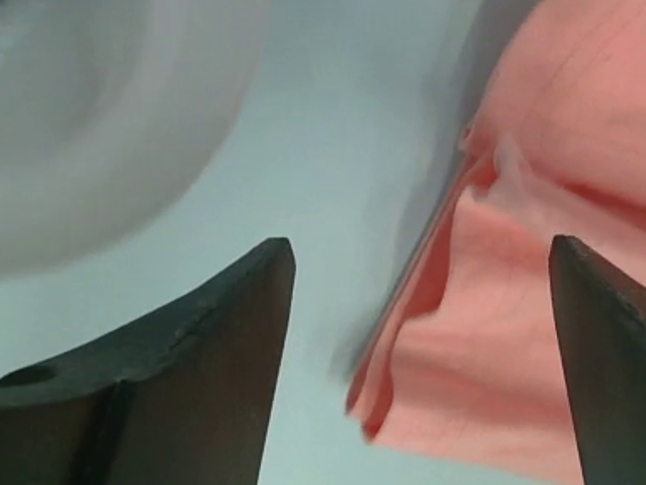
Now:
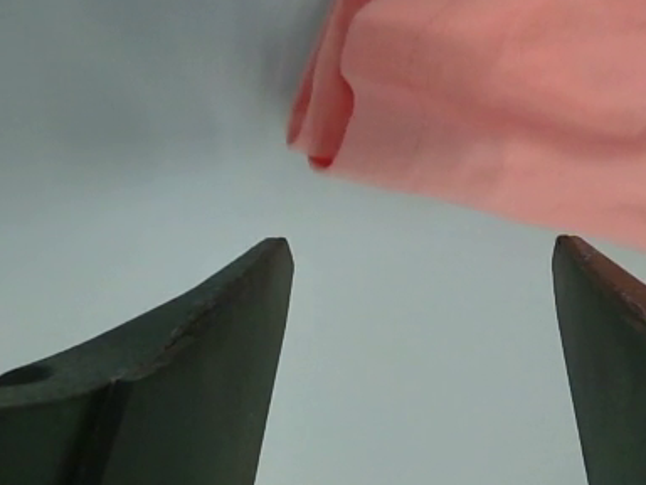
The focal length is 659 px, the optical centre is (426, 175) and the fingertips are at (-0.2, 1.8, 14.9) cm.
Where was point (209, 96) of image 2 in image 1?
[290, 374]
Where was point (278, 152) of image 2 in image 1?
[337, 420]
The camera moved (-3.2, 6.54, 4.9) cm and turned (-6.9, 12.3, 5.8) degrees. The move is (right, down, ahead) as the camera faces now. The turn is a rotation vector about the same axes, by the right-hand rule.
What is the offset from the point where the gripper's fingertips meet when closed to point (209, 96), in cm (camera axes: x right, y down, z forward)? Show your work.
Same point in image 1: (290, 374)
Lens distortion: small
With the camera's turn undone = (290, 374) rotated by (6.9, -12.3, -5.8) degrees = (158, 320)
Shift in y = 320 - 96 = 224 px
Pixels from centre = 320 - 175 = 145 px
Depth = (focal length · move down - pixels from centre · move ahead) / shift = (659 · 6.54 - 145 · 4.9) / 224 = (4309.86 - 710.5) / 224 = 3599.36 / 224 = 16.1 cm
Right of the camera = (x - centre x) · depth / focal length = (209 - 426) · 16.1 / 659 = -5.3 cm
Down from the camera = (y - centre y) · depth / focal length = (96 - 175) · 16.1 / 659 = -1.9 cm
From the fingertips = (right, down, depth) - fingertips = (-5.3, -1.9, 16.1) - (-0.2, 1.8, 14.9) = (-5.1, -3.7, 1.2) cm
Is that point where the fingertips would close? no
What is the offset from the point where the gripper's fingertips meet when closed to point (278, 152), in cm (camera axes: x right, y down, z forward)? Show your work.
Same point in image 1: (337, 420)
Lens distortion: small
With the camera's turn undone = (337, 420) rotated by (6.9, -12.3, -5.8) degrees = (215, 357)
Shift in y = 357 - 152 = 205 px
Pixels from centre = 357 - 175 = 182 px
Depth = (focal length · move down - pixels from centre · move ahead) / shift = (659 · 6.54 - 182 · 4.9) / 205 = (4309.86 - 891.8) / 205 = 3418.06 / 205 = 16.7 cm
Right of the camera = (x - centre x) · depth / focal length = (278 - 426) · 16.7 / 659 = -3.8 cm
Down from the camera = (y - centre y) · depth / focal length = (152 - 175) · 16.7 / 659 = -0.6 cm
From the fingertips = (right, down, depth) - fingertips = (-3.8, -0.6, 16.7) - (-0.2, 1.8, 14.9) = (-3.6, -2.4, 1.8) cm
Is that point where the fingertips would close? no
